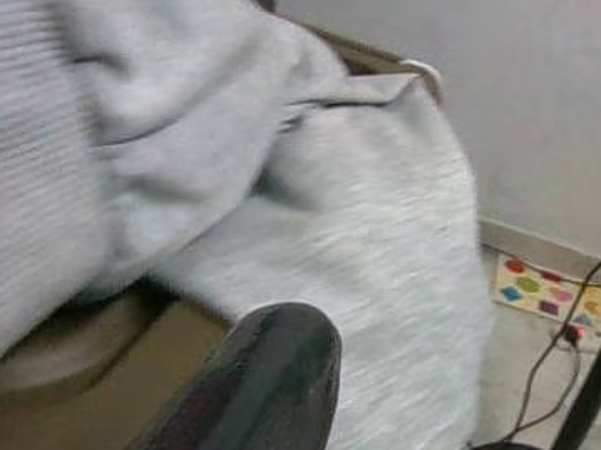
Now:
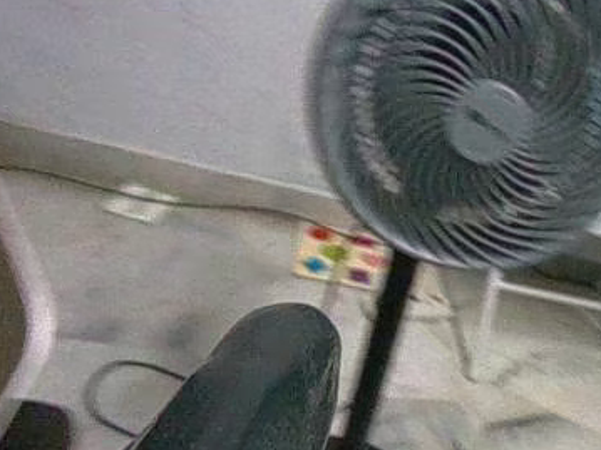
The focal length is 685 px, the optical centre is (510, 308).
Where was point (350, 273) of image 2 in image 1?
[540, 304]
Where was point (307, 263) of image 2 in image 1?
[504, 291]
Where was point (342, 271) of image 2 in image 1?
[533, 302]
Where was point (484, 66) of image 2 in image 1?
out of view
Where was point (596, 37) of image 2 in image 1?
out of view
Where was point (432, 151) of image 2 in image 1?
out of view
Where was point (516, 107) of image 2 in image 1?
out of view
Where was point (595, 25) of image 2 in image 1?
out of view
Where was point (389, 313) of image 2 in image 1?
out of view
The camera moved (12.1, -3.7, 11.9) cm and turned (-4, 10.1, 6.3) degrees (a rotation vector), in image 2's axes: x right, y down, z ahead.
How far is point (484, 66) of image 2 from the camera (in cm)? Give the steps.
In image 1: out of view, so can't triangulate
Estimated depth ~ 49.1 cm
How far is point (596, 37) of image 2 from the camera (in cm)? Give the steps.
In image 1: out of view, so can't triangulate
Estimated depth ~ 49.8 cm
